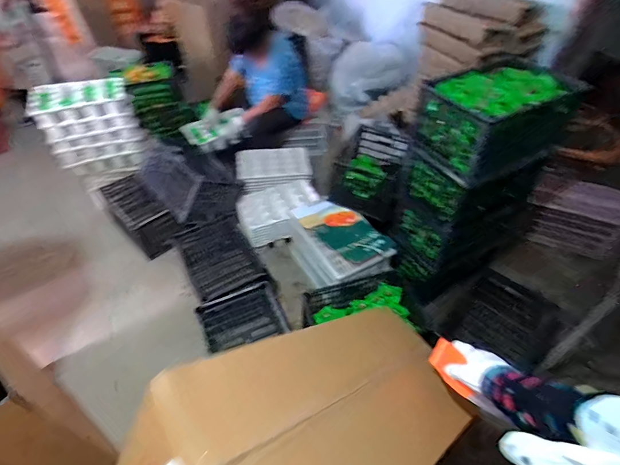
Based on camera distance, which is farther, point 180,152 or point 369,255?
point 180,152

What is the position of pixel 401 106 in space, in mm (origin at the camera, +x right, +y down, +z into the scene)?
(579, -791, 2264)

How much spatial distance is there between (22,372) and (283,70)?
6.370 ft

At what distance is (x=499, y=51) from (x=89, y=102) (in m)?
1.997

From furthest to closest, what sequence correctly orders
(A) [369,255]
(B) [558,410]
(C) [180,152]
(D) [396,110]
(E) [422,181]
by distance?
(D) [396,110]
(C) [180,152]
(A) [369,255]
(E) [422,181]
(B) [558,410]

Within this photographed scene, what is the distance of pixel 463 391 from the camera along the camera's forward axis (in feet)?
2.093

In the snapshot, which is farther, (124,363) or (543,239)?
(543,239)

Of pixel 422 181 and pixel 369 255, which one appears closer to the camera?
pixel 422 181

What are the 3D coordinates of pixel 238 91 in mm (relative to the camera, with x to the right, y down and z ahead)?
(-466, -912, 2333)

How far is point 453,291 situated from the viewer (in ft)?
5.514

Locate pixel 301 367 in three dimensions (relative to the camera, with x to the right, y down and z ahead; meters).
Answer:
(-0.017, 0.270, 0.717)

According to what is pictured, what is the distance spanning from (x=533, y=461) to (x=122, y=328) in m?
1.620

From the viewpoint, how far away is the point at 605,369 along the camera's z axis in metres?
1.498

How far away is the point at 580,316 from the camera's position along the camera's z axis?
4.822ft

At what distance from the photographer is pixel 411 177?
1.467 metres

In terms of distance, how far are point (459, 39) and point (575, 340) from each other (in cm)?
159.0

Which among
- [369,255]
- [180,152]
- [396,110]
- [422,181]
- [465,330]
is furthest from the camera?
[396,110]

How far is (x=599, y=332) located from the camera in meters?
1.471

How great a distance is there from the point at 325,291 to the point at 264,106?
49.36 inches

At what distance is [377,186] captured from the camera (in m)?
1.690

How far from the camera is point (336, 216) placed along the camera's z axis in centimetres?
179.9

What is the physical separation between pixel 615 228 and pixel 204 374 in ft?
6.757

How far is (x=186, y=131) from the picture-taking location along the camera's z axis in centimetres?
223.6
